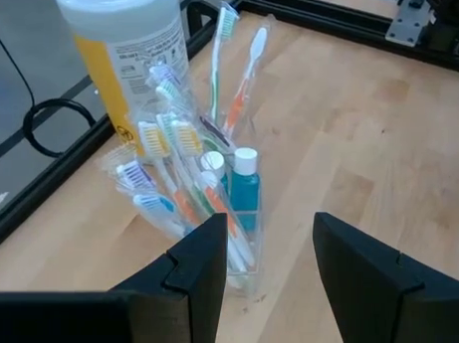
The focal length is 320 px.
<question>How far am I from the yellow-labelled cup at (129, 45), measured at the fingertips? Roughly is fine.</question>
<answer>~9 in</answer>
